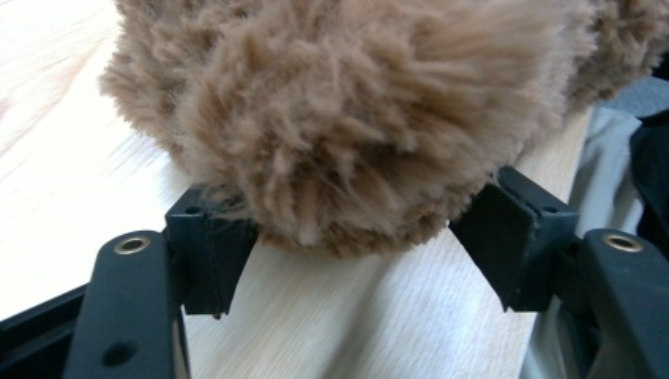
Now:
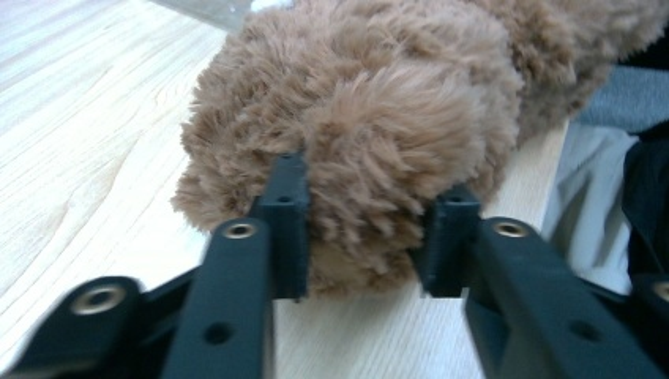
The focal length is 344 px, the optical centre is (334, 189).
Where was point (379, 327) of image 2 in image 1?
[394, 281]
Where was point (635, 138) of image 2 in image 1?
[640, 121]
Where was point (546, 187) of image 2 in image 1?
[576, 149]
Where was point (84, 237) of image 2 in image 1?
[28, 145]
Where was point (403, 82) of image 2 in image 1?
out of view
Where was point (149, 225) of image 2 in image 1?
[117, 139]
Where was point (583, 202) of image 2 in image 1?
[592, 176]
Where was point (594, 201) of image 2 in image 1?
[603, 175]
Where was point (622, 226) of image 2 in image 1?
[633, 202]
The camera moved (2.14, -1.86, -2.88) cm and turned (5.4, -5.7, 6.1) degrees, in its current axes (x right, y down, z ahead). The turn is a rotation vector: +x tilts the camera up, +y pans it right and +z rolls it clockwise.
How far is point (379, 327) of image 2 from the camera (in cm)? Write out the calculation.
In image 1: (394, 281)
Lens distortion: small
With the camera's turn undone = (394, 281) rotated by (-5.4, 5.7, -6.1) degrees = (444, 310)
Parallax in x = 444 - 379 = 65 px
Pixels from centre = 444 - 334 = 110 px
Depth = (focal length · move right - pixels from centre · move ahead) / parallax = (344 · 2.14 - 110 · (-2.88)) / 65 = (736.16 - (-316.8)) / 65 = 1052.96 / 65 = 16.2 cm
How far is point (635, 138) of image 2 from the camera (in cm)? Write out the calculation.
In image 1: (640, 121)
Lens distortion: small
With the camera's turn undone = (640, 121) rotated by (-5.4, 5.7, -6.1) degrees = (692, 113)
Parallax in x = 692 - 635 = 57 px
Pixels from centre = 692 - 334 = 358 px
Depth = (focal length · move right - pixels from centre · move ahead) / parallax = (344 · 2.14 - 358 · (-2.88)) / 57 = (736.16 - (-1031.04)) / 57 = 1767.2 / 57 = 31.0 cm
